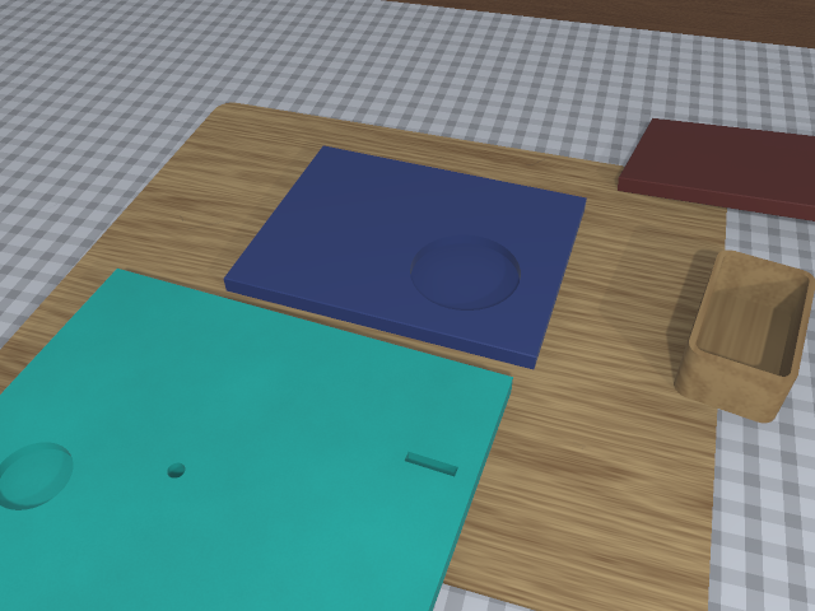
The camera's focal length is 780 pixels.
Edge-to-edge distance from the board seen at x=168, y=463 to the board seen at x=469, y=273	1.3cm
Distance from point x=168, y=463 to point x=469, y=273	16.5cm
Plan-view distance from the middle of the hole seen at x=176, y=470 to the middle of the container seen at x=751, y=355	24.3cm
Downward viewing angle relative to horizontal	46°
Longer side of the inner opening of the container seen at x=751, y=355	6.4cm
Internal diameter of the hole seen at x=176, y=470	0.7cm
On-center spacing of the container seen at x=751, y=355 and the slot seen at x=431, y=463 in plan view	15.1cm
